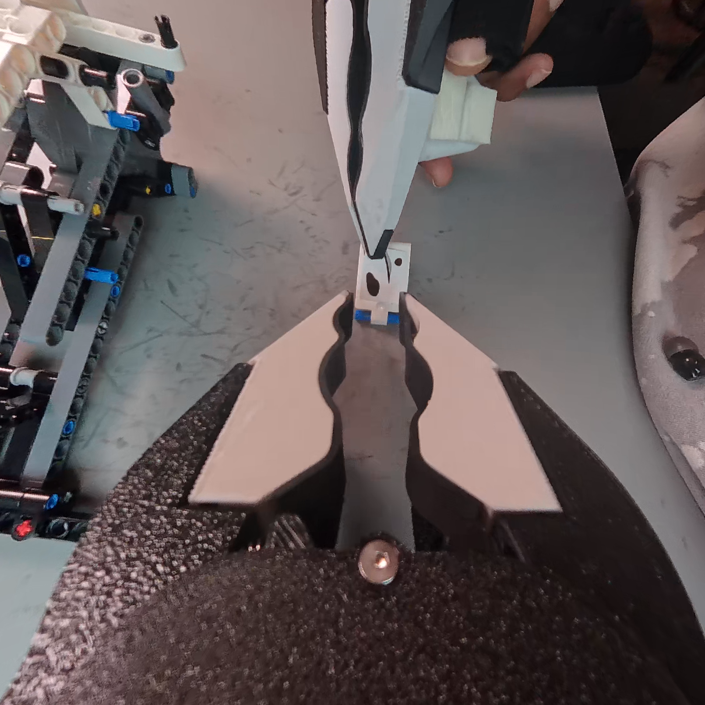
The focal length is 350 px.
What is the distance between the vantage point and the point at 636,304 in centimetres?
18.0

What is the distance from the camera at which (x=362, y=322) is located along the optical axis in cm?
17.5

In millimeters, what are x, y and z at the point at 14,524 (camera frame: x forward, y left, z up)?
(129, 112, -57)

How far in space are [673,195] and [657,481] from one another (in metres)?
0.17

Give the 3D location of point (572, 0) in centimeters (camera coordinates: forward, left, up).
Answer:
(22.6, -15.6, 25.0)

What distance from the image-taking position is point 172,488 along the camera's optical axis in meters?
0.07

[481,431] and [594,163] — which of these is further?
[594,163]

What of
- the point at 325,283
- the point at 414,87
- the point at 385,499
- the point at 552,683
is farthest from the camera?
the point at 325,283

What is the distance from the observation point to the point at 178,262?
17.6cm

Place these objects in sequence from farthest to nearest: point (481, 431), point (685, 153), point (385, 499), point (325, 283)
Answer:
point (685, 153)
point (325, 283)
point (385, 499)
point (481, 431)

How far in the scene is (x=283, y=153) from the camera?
0.20 m

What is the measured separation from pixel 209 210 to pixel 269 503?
16.7cm

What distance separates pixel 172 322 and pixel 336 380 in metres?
0.10

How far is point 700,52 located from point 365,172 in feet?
2.27

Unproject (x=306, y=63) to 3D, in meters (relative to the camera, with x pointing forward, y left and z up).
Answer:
(0.217, 0.029, 0.184)

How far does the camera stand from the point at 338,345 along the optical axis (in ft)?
0.34

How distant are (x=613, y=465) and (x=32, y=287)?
10.35 inches

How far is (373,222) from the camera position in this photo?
0.14 metres

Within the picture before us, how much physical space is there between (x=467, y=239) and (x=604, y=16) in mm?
210

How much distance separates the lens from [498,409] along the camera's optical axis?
8.1cm

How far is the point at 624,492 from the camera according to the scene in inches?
2.51

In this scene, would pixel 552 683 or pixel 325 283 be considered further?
pixel 325 283

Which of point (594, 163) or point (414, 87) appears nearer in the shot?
point (414, 87)
